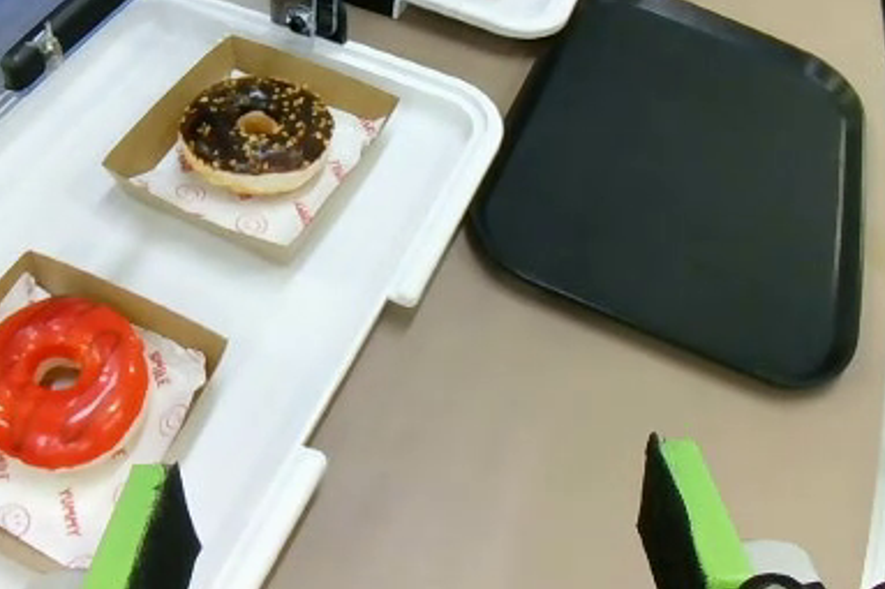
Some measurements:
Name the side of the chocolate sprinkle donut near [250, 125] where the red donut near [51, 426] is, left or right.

Left.

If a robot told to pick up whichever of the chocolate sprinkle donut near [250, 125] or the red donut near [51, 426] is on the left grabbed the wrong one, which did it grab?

The chocolate sprinkle donut.

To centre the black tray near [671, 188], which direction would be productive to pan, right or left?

Right.

